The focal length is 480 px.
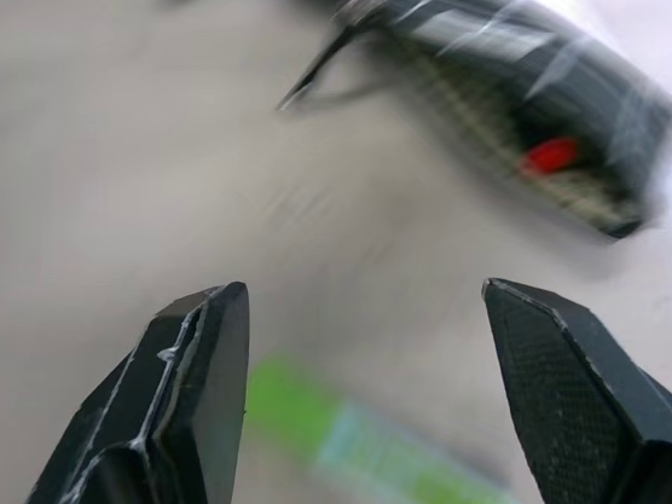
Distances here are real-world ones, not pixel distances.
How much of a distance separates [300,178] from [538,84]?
3.93 inches

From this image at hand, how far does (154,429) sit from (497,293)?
0.227 feet

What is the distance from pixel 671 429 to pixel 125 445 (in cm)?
6.6

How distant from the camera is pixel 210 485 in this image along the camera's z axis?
0.212 feet

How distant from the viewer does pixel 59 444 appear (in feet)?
0.189

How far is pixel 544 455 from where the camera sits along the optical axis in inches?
3.05

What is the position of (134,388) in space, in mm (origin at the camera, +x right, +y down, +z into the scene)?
(-27, 18, 61)

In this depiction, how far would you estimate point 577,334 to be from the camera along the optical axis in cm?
7.2

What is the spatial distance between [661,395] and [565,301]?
0.021 m

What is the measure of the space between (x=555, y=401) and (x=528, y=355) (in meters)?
0.011

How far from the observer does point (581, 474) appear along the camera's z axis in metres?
0.068

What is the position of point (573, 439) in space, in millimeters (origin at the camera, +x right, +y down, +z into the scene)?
(34, 27, 70)

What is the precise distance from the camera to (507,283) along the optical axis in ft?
0.315

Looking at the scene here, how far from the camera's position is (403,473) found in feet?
0.456

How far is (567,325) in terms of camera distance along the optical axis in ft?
0.241

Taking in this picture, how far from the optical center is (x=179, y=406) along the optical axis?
0.059m

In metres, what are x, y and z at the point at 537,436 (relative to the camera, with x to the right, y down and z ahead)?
(0.033, 0.031, 0.080)

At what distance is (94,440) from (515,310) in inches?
2.80
